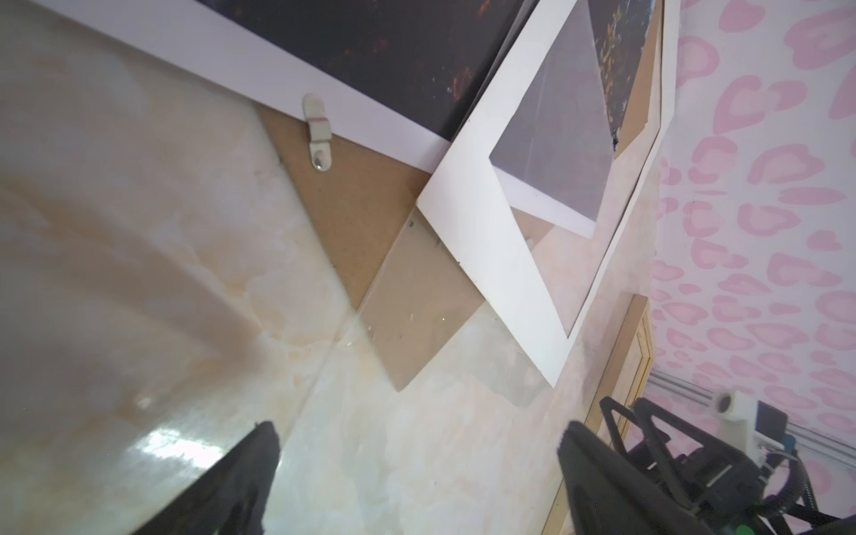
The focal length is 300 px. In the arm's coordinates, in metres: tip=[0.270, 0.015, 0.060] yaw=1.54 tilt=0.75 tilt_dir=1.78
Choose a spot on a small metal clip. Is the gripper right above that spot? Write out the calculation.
Small metal clip: at (313, 104)
Spot straight below the gripper: (332, 362)
Gap right in the picture ≈ 0.000 m
Gap up in the picture ≈ 0.095 m
Picture right, in the arm's axes = (cos(yaw), sin(yaw)) = (cos(1.54), sin(1.54)) = (0.031, 1.000)
Picture up, in the arm's axes = (-sin(yaw), cos(yaw)) = (-1.000, 0.031)
Move = gap right × picture right + gap up × picture up = 0.000 × (0.031, 1.000) + 0.095 × (-1.000, 0.031) = (-0.095, 0.003) m
New position = tip + move = (0.270, 0.015) + (-0.095, 0.003) = (0.175, 0.018) m
Length of the move = √((-0.095)² + 0.003²) = 0.095 m
Lined up (within 0.02 m)? 0.095 ≥ 0.02, so no
